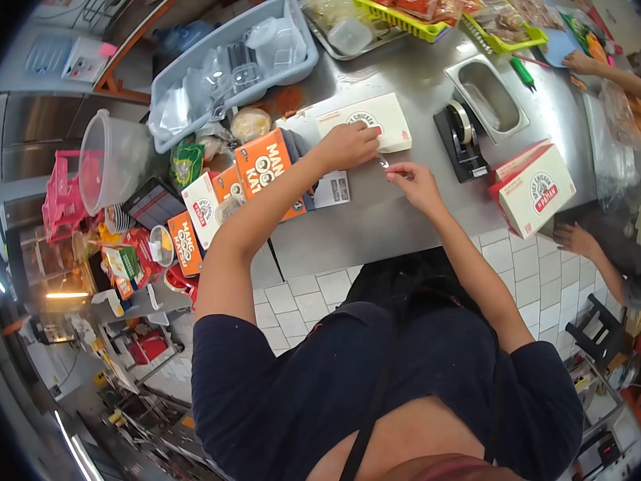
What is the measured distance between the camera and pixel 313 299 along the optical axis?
1.502 metres

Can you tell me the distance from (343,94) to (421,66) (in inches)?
9.21

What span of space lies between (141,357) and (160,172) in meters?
2.388

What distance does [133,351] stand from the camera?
2040mm

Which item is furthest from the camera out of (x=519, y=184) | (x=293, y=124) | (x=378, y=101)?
(x=293, y=124)

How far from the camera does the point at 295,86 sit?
0.515 metres

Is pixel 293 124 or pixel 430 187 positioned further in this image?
pixel 293 124

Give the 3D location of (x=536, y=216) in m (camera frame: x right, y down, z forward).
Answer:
(0.393, -0.043, 0.321)

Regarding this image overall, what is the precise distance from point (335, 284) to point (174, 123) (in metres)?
1.114

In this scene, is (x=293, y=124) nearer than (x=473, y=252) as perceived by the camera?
No

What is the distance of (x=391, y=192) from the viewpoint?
577mm

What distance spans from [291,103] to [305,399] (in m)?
0.586

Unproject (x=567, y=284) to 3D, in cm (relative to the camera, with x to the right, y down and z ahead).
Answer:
(172.6, 32.9, 105.2)

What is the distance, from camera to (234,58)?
0.506m

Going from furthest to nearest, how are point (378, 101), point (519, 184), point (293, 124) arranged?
point (293, 124) > point (378, 101) > point (519, 184)

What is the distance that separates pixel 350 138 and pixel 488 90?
36.1 cm

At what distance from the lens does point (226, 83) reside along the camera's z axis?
483 mm

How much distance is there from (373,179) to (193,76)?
2.022 ft

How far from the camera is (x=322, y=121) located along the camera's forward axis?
46.5 centimetres

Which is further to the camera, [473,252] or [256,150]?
[256,150]

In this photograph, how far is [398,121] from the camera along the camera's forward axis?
1.398 feet

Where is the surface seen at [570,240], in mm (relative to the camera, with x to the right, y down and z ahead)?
(665, 6, 401)

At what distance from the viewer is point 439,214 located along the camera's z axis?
1.180 feet
